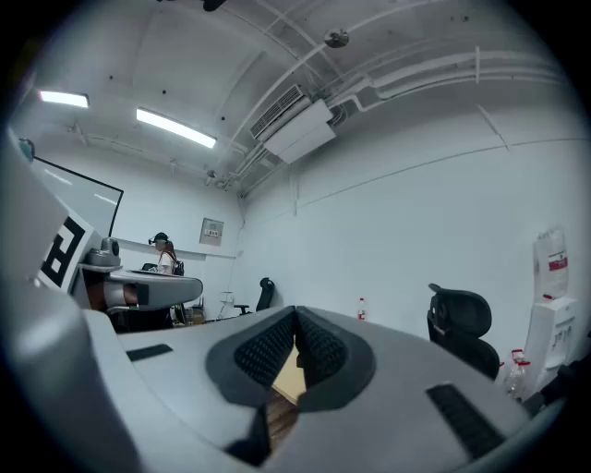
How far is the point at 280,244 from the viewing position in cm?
213.2

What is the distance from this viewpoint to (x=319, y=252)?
5.312 ft

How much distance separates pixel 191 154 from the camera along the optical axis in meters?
2.115

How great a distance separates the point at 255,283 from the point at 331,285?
154.2cm

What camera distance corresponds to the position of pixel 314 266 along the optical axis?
1.624m

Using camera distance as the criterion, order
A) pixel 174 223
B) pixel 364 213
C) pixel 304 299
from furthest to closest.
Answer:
pixel 174 223 > pixel 304 299 > pixel 364 213

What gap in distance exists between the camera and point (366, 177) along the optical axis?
1.378 meters

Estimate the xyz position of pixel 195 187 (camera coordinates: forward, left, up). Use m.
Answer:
(2.557, 2.216, 1.068)

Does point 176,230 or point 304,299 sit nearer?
point 304,299

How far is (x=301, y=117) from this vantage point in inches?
52.75

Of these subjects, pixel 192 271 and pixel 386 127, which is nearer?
pixel 386 127

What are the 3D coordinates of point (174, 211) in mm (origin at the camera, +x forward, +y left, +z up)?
(2211, 2434, 510)

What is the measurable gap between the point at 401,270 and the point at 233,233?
3136 millimetres

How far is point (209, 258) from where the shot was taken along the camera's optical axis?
102.74 inches

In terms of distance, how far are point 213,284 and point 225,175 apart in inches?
92.23

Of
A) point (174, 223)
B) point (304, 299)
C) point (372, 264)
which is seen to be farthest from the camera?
point (174, 223)

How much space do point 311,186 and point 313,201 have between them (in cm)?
27.6

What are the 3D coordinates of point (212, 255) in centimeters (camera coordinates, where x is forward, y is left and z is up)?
(266.2, 176.8, -39.5)

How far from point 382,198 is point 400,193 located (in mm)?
174

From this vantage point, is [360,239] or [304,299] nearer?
[360,239]

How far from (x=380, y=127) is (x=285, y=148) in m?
1.306

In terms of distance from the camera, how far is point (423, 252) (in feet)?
2.932

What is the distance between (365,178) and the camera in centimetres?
138.4
